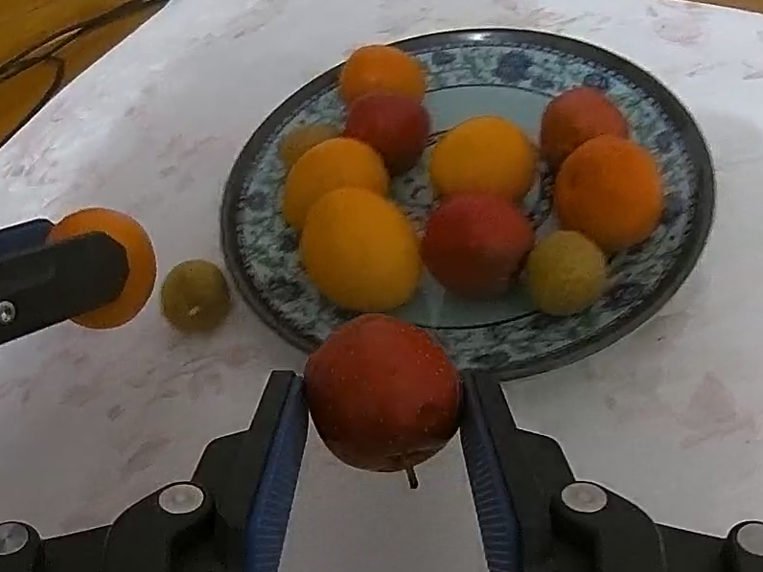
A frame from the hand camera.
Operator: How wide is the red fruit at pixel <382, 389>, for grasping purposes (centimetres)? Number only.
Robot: 3.0
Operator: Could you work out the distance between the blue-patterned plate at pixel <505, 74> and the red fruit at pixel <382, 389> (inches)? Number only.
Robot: 7.2
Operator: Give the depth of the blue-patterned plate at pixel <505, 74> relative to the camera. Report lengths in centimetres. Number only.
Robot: 25.2
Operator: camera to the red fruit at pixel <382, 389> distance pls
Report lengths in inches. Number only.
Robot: 4.2
